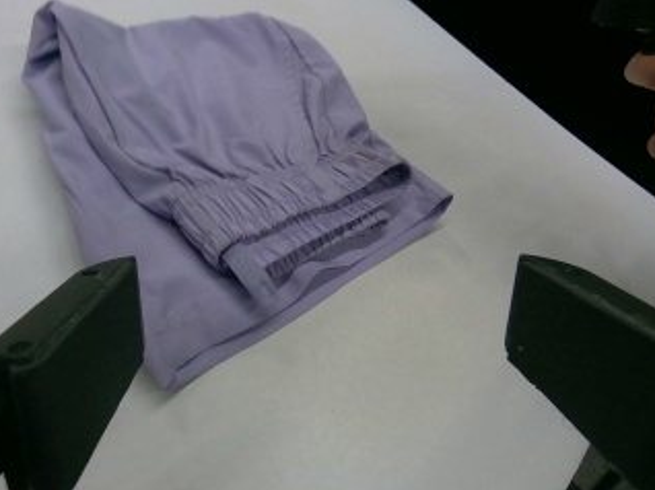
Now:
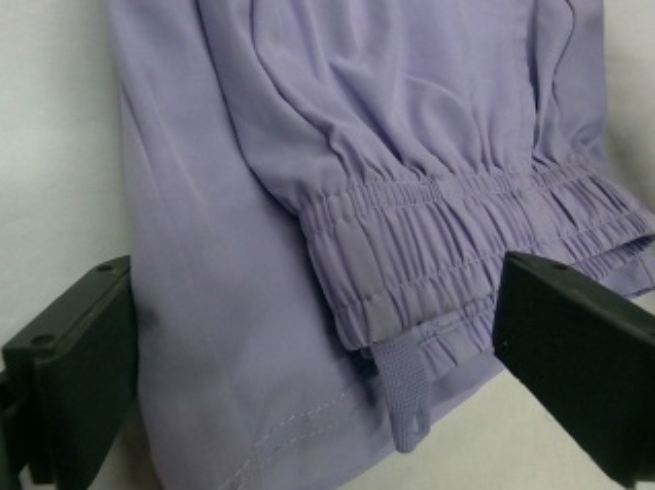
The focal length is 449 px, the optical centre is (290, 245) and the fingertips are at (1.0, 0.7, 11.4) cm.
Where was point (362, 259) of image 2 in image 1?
[201, 217]
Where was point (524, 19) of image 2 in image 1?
[297, 92]
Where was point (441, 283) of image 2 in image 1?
[255, 219]
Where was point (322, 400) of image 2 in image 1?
[205, 292]
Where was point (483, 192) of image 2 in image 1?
[279, 177]
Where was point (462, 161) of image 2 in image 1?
[263, 167]
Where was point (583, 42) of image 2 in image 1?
[336, 90]
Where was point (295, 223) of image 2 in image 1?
[172, 222]
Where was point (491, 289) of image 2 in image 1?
[288, 215]
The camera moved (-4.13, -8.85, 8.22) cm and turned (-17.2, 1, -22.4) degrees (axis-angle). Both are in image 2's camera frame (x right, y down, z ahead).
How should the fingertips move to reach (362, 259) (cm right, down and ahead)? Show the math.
Match in image 1: (201, 217)
Lens distortion: small
With the camera's turn undone = (201, 217) rotated by (17.2, -1, 22.4) degrees = (232, 41)
Shift in y = 41 - 259 = -218 px
Pixels from centre = 41 - 245 = -204 px
Depth = (focal length * move down - pixels from centre * move ahead) / shift = (449 * (-8.85) - (-204) * 8.22) / (-218) = (-3973.65 - (-1676.88)) / (-218) = -2296.77 / (-218) = 10.5 cm
Right of the camera = (x - centre x) * depth / focal length = (362 - 290) * 10.5 / 449 = 1.7 cm
Down from the camera = (y - centre y) * depth / focal length = (259 - 245) * 10.5 / 449 = 0.3 cm
From the fingertips = (right, down, depth) - fingertips = (1.7, 0.3, 10.5) - (1.0, 0.7, 11.4) = (0.7, -0.4, -0.9) cm
Between the fingers? yes
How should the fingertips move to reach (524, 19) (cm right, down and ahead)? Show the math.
Match in image 1: (297, 92)
Lens distortion: small
With the camera's turn undone = (297, 92) rotated by (17.2, -1, 22.4) degrees = (386, -61)
Shift in x = 386 - 524 = -138 px
Pixels from centre = 386 - 290 = 96 px
Depth = (focal length * move right - pixels from centre * move ahead) / shift = (449 * (-4.13) - 96 * 8.22) / (-138) = (-1854.37 - 789.12) / (-138) = -2643.49 / (-138) = 19.2 cm
Right of the camera: about 10.2 cm
Down from the camera: about -9.8 cm
From the fingertips = (right, down, depth) - fingertips = (10.2, -9.8, 19.2) - (1.0, 0.7, 11.4) = (9.2, -10.5, 7.8) cm
Between the fingers? no
